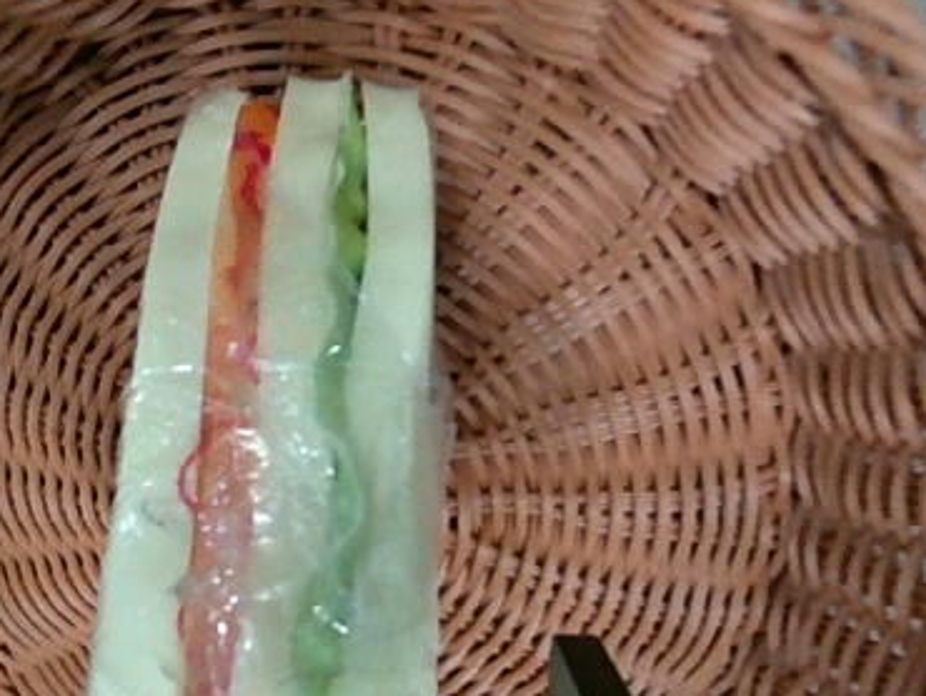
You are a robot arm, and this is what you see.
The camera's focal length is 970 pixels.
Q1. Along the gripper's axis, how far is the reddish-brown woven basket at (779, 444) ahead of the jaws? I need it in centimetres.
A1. Close to 4.6 cm.

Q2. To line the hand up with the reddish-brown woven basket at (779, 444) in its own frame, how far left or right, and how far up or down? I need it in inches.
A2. You'd move 4.1 in to the right and 0.9 in up.

